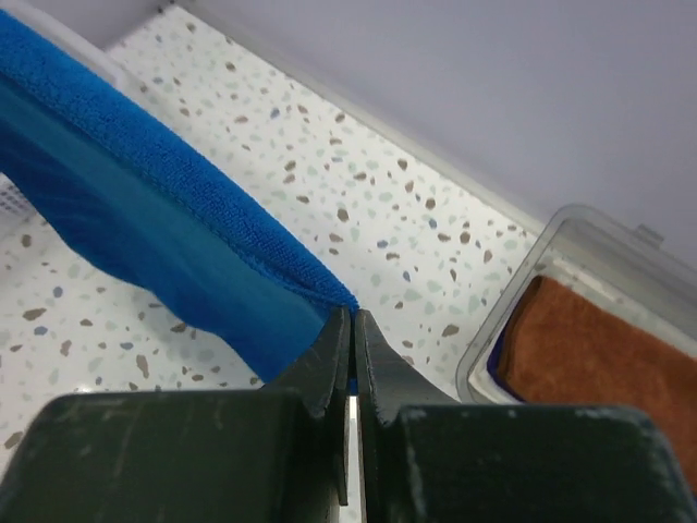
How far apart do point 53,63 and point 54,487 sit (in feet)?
0.683

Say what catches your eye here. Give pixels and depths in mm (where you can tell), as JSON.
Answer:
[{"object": "clear tray", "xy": [497, 328]}, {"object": "brown towel", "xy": [611, 350], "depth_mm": 506}]

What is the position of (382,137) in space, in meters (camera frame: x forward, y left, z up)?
(0.669, -0.040, 0.204)

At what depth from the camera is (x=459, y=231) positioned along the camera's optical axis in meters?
0.615

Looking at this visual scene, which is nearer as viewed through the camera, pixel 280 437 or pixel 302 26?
pixel 280 437

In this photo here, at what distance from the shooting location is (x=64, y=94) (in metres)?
0.178

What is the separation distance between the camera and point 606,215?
1.782 ft

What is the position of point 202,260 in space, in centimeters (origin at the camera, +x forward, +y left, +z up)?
(18.3, 6.6, 0.3)

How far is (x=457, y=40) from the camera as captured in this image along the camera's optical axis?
499 millimetres

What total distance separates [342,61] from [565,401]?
2.290 feet

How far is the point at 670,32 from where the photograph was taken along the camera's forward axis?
364 millimetres

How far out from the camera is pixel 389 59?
0.588 metres

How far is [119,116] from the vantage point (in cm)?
17.2

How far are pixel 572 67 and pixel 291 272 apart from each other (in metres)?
0.426

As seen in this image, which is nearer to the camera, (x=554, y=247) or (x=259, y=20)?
(x=554, y=247)

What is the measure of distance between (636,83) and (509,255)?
25.9cm

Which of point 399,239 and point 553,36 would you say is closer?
point 553,36

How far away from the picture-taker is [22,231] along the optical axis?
0.573 metres
